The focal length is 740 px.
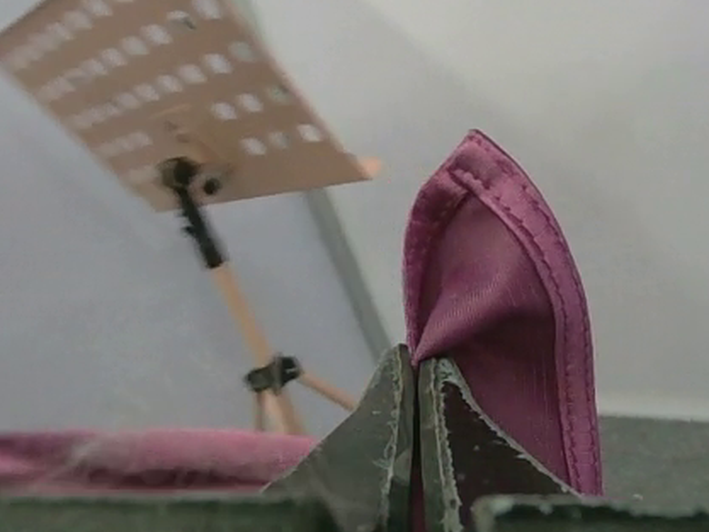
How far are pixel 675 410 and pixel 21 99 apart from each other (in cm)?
89.9

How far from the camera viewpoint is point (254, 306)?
3.688 ft

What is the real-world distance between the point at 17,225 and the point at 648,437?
2.652ft

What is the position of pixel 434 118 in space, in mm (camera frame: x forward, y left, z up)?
(979, -109, 197)

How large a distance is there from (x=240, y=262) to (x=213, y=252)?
34.6cm

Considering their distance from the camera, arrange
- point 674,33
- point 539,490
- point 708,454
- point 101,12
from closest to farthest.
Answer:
point 539,490 < point 101,12 < point 674,33 < point 708,454

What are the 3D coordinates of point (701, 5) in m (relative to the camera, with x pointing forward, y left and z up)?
(0.695, -0.342, 0.257)

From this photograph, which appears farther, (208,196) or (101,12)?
(208,196)

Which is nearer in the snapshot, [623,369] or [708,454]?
[708,454]

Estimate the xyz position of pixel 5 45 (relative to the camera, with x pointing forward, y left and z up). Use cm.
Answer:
(77.7, 34.6, 22.1)

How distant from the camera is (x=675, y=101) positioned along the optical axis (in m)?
0.75

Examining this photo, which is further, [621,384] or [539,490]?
[621,384]

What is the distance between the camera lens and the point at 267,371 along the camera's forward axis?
79.9cm

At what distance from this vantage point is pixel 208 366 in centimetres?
106.5

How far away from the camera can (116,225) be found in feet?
3.26

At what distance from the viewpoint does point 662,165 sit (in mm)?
793

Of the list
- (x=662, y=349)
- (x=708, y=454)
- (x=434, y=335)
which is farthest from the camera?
(x=662, y=349)

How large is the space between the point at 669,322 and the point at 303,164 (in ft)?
1.65

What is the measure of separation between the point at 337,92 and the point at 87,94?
0.40 metres

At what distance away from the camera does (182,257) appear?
3.458 ft

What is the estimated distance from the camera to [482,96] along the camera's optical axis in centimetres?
91.3

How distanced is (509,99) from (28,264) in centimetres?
61.4

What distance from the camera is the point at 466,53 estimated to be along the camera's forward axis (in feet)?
2.96
